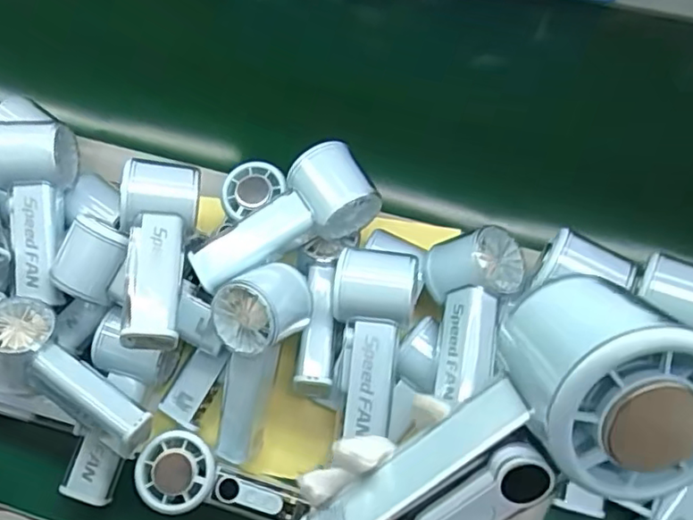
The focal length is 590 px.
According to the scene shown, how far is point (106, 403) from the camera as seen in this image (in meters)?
0.433

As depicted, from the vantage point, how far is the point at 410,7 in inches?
26.68

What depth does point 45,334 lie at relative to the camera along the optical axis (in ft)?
1.480

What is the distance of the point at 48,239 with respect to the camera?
1.577 ft

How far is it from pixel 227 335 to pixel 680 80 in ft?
1.812

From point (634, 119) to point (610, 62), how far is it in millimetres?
70

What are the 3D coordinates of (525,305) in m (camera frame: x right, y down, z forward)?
(0.067, 0.017, 0.226)

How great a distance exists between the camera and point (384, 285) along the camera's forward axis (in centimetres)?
44.0

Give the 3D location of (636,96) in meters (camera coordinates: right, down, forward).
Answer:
(0.319, -0.180, 0.674)

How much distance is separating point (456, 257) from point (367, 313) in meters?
0.081

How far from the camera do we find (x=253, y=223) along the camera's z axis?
472 millimetres

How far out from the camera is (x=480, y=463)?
202 millimetres

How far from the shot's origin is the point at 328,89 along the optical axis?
0.803 metres

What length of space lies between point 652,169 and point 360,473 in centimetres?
65.3

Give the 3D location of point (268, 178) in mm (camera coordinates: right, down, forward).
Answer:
(-68, -70, 507)

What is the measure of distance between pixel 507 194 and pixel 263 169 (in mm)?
449

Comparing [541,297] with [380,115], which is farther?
[380,115]

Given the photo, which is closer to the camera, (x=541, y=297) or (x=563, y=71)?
(x=541, y=297)

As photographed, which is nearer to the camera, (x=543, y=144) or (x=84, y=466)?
(x=84, y=466)

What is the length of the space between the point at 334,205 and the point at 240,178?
4.25 inches

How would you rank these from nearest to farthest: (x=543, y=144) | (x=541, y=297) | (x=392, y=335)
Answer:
(x=541, y=297)
(x=392, y=335)
(x=543, y=144)

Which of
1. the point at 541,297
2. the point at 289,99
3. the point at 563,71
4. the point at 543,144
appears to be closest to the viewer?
the point at 541,297

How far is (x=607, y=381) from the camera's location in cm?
17.8
